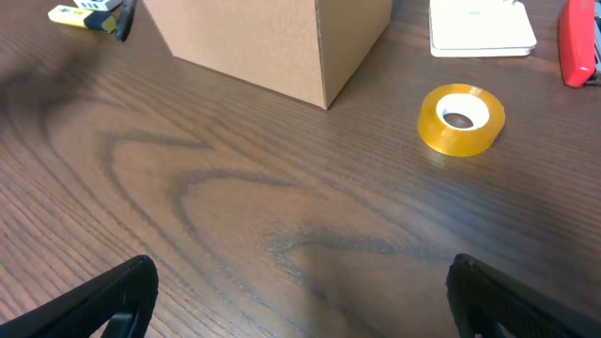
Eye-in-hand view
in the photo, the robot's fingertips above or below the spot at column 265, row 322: above
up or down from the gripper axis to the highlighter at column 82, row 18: up
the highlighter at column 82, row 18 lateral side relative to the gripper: left
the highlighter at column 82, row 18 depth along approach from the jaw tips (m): 0.345
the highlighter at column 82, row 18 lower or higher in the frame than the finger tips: higher
